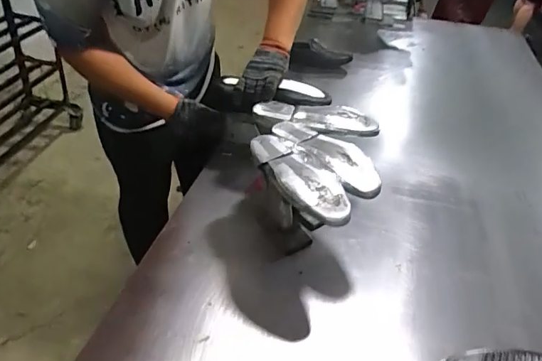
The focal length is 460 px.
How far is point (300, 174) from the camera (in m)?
0.789
